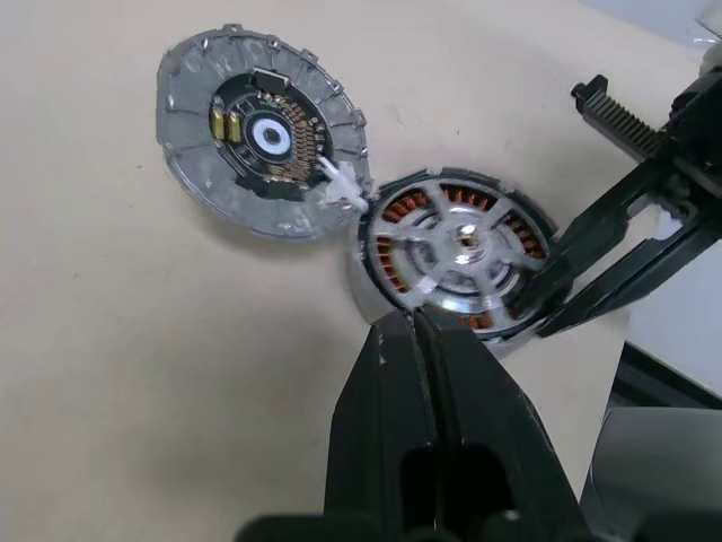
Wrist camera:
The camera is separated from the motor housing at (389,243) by 176 mm.
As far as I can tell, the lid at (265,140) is 160 mm from the camera.
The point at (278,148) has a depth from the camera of 162 mm.
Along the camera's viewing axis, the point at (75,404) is 140 mm out.
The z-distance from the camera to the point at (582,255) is 163 mm.
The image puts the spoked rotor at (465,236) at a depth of 182 mm.
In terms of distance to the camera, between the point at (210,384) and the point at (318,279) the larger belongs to the point at (318,279).
